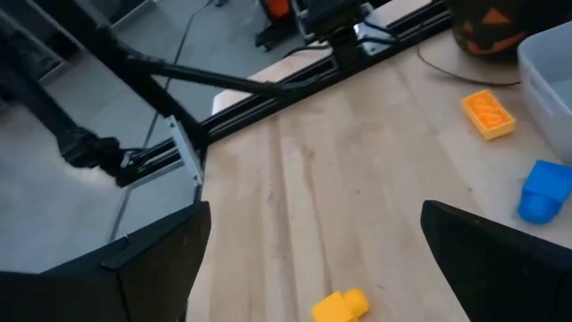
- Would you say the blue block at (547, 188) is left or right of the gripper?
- Right
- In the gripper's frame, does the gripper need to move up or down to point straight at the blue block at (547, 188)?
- Down
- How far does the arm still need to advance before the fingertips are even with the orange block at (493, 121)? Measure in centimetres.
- 25.3 cm
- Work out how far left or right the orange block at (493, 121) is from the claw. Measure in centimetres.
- Right 24.4 cm
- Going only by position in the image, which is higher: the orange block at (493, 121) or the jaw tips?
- The orange block at (493, 121)
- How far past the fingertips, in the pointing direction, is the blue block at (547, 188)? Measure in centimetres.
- 15.0 cm
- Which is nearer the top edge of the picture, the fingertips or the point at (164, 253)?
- The fingertips
